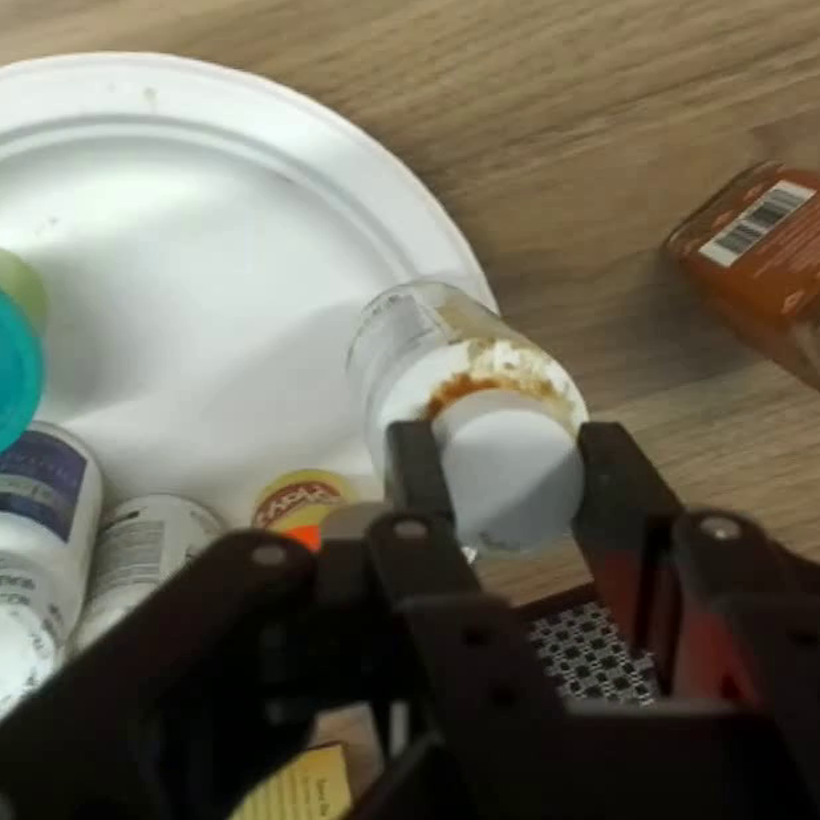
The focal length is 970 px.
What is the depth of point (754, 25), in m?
0.28
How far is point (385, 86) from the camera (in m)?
0.28
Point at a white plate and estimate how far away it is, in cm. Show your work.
Position in the image: (214, 216)
Edge pixels: (8, 66), (154, 491)
Span in pixels = √((154 − 8)² + (491 − 66)²) = 449 px
True span ≈ 13.5 cm
Distance = focal length × true span / span in pixels = 970 × 13.5 / 449 = 29.2 cm
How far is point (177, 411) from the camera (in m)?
0.30
